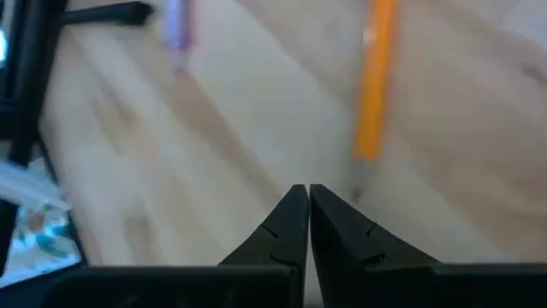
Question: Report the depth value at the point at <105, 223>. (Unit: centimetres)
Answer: 24.4 centimetres

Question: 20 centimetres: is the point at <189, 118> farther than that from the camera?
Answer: No

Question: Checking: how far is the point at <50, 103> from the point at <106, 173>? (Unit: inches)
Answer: 5.2 inches

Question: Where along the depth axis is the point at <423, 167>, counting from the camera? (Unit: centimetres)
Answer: 9.4 centimetres

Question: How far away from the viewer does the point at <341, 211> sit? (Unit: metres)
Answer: 0.083 metres

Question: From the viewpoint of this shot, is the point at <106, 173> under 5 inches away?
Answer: No

